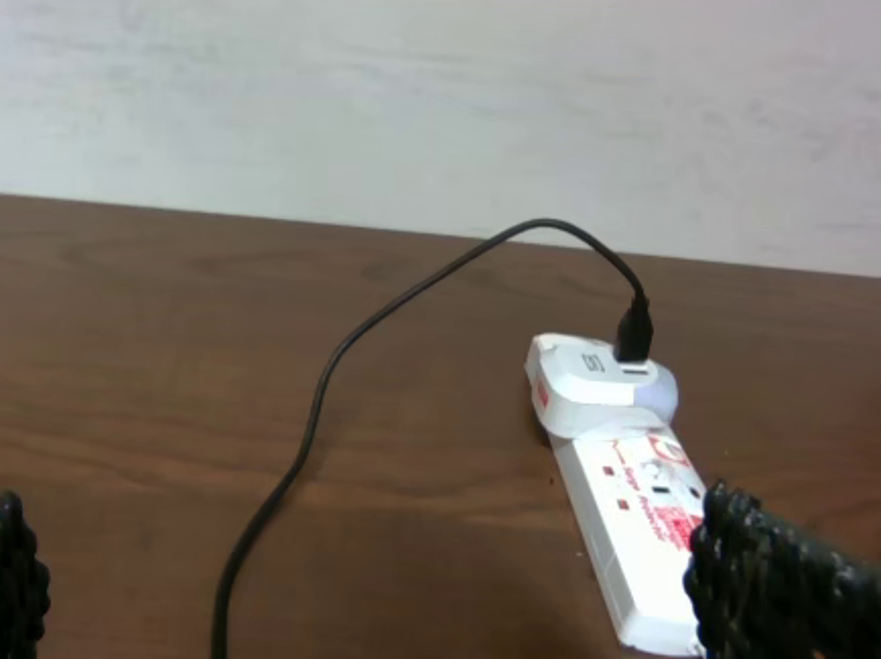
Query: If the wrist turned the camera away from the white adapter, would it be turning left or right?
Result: left
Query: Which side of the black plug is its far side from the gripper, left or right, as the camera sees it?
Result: right
